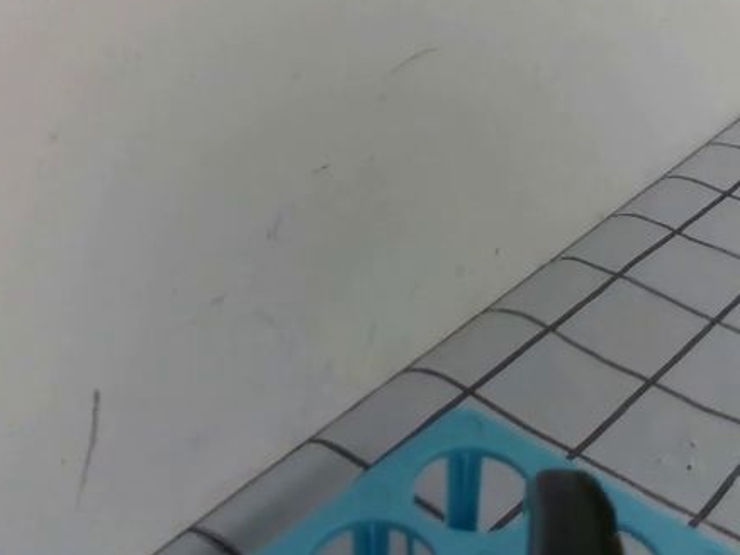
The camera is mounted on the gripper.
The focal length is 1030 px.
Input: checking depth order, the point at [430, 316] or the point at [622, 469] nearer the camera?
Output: The point at [622, 469]
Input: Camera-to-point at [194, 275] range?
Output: About 10.6 inches
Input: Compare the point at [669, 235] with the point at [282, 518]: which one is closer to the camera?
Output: The point at [282, 518]
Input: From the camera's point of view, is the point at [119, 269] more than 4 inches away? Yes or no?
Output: Yes
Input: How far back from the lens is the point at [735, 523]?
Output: About 11.1 inches
